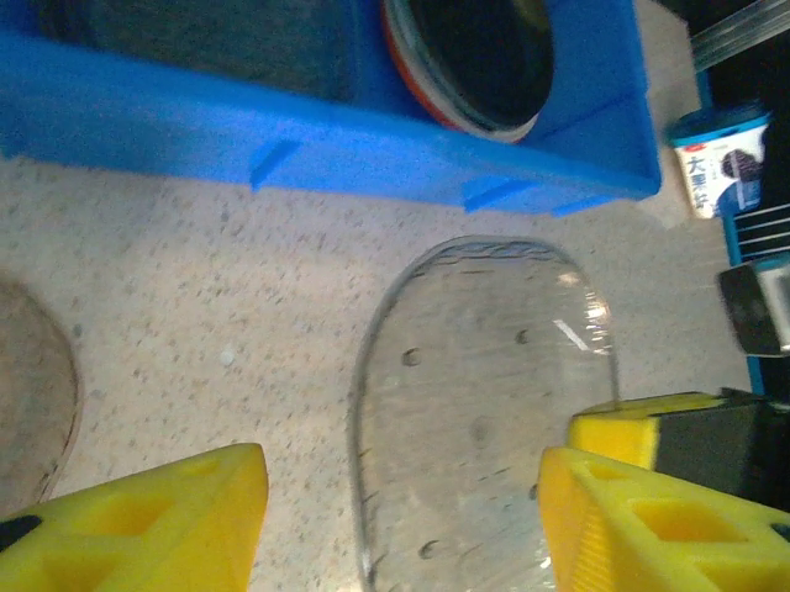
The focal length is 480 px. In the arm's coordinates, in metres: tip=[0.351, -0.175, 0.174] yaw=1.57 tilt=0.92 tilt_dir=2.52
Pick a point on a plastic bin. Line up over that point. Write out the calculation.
Plastic bin: pixel (78, 105)
Where the gripper would land: (191, 432)
Offset right in the picture ≈ -0.063 m
Offset up in the picture ≈ 0.095 m
Picture right, in the arm's axes = (cos(yaw), sin(yaw)) = (cos(1.57), sin(1.57)) = (0.001, 1.000)
Picture up, in the arm's axes = (-sin(yaw), cos(yaw)) = (-1.000, 0.001)
Move = offset right · picture right + offset up · picture up = -0.063 · (0.001, 1.000) + 0.095 · (-1.000, 0.001) = (-0.095, -0.063) m
Goal = tip + move = (0.351, -0.175) + (-0.095, -0.063) = (0.256, -0.238) m
Length of the move = √((-0.095)² + (-0.063)²) = 0.114 m
Lined up to begin with (within 0.02 m)? 0.114 ≥ 0.02, so no
